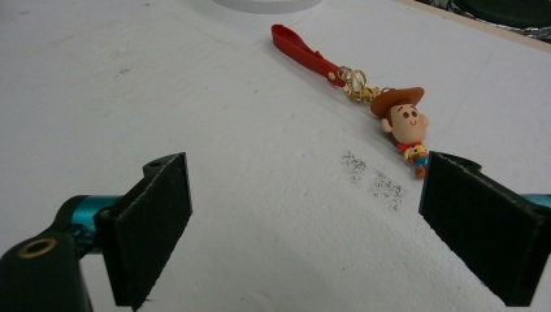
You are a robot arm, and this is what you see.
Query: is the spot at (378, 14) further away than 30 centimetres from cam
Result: yes
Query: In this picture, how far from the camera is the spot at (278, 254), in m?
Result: Somewhere near 0.160 metres.
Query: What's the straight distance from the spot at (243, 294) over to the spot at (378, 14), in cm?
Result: I'd say 36.5 centimetres.
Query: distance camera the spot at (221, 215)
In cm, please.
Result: I'd estimate 17.4 centimetres.
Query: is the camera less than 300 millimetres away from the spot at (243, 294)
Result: yes
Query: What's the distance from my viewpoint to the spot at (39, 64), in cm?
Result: Depth: 26.8 centimetres.
